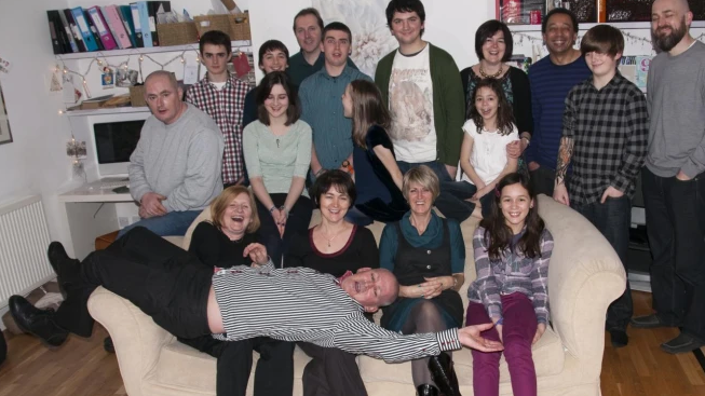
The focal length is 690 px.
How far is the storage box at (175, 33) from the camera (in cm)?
491.0
